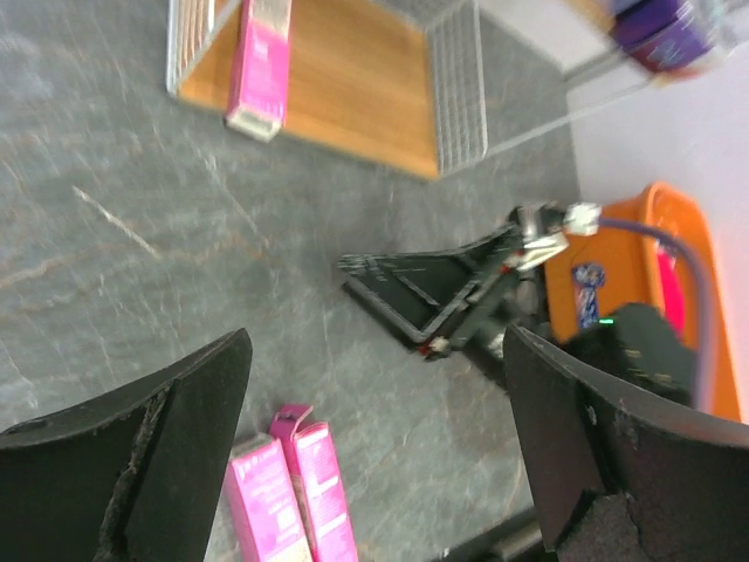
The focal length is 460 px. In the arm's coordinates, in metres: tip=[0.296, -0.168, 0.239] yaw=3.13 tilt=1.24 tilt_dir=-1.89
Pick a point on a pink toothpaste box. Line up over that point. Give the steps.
Pink toothpaste box: pixel (306, 439)
Going straight down, the gripper lands at: (163, 370)
Error right in the image ≈ 0.095 m
Error up in the image ≈ -0.049 m
Image right, in the arm's axes = (cos(yaw), sin(yaw)) = (cos(3.13), sin(3.13)) = (-1.000, 0.012)
Image up, in the arm's axes = (-sin(yaw), cos(yaw)) = (-0.012, -1.000)
Move = error right * image right + error up * image up = 0.095 * (-1.000, 0.012) + (-0.049) * (-0.012, -1.000) = (-0.094, 0.050) m
Goal = tip + move = (0.296, -0.168) + (-0.094, 0.050) = (0.202, -0.118) m
Length of the move = sqrt((-0.094)^2 + 0.050^2) = 0.106 m
Lined up before the move (within 0.02 m)? 0.106 >= 0.02, so no
